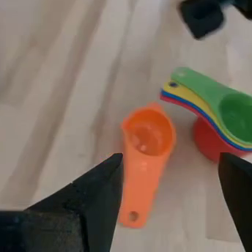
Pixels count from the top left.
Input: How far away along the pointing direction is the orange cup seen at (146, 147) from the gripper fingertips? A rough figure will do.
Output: 16 cm
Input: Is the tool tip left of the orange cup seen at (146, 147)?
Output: no
